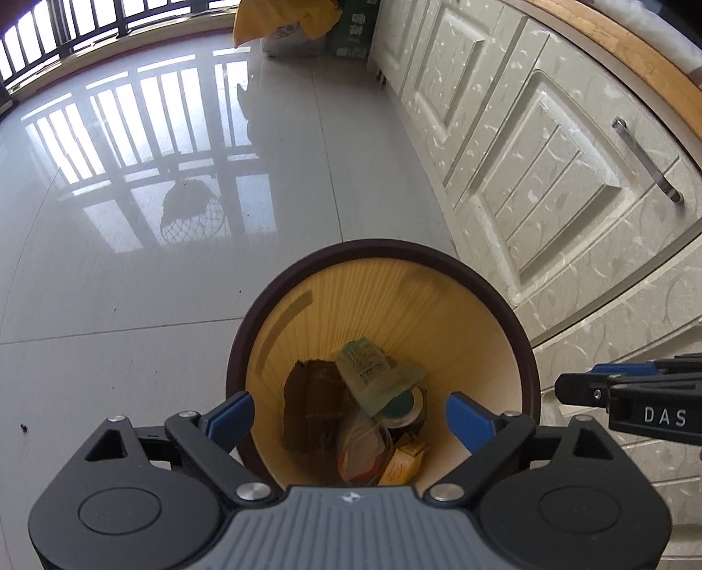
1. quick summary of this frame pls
A gripper with blue pads is over an open bin holding some packaging and other rubbish, on a shiny tiled floor beside cream patterned cabinets.
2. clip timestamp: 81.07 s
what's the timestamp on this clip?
81.07 s
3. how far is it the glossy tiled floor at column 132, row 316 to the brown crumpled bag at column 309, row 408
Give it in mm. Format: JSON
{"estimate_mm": 365}
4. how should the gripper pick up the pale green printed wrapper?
Pinch it lightly from above by a raised edge, since it looks thin and flexible.
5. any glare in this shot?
Yes, bright light through the railing reflects strongly off the floor at the upper left.
